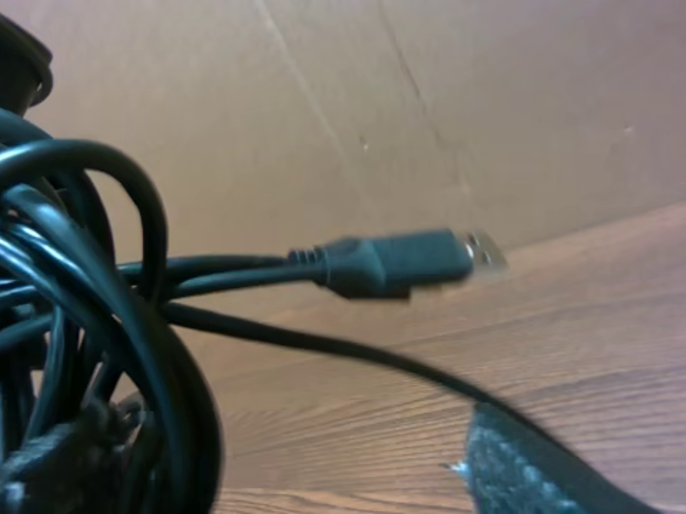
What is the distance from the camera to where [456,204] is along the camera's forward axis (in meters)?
0.67

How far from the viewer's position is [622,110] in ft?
1.79

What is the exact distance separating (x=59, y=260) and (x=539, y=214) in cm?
63.6

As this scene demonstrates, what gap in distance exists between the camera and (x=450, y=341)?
0.57 m

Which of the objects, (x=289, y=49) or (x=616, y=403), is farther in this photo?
(x=289, y=49)

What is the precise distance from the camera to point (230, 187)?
77.2cm

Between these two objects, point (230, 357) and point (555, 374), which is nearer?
point (555, 374)

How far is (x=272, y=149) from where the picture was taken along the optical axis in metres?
0.71

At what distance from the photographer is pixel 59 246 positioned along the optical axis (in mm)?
89

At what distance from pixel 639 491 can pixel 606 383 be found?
101mm

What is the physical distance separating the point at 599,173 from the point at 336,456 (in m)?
0.46

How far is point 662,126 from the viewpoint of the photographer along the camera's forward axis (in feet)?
1.78

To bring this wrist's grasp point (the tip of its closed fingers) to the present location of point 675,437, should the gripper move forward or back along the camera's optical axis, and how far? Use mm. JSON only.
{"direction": "forward", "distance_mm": 265}

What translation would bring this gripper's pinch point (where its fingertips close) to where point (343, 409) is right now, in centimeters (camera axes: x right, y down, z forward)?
(0.9, 14.9, 46.7)

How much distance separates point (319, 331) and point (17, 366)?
65.6 centimetres

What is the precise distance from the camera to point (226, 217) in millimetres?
811

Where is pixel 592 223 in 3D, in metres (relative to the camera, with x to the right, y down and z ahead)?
(0.318, -0.043, 0.623)

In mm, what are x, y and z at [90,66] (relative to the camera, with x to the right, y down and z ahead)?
(-419, -317, 730)

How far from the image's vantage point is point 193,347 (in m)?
0.96

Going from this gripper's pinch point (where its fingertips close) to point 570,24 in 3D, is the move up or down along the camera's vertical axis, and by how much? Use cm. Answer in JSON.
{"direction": "up", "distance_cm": 28.4}

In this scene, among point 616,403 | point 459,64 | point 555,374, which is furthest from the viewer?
point 459,64

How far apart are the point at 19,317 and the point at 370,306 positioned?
2.125 feet

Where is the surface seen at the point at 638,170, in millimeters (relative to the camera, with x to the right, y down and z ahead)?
(345, -102, 574)

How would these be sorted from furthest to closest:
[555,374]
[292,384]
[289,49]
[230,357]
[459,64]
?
[230,357] > [292,384] > [289,49] > [459,64] > [555,374]

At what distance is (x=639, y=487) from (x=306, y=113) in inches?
21.66

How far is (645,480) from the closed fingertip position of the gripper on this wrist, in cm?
35.5
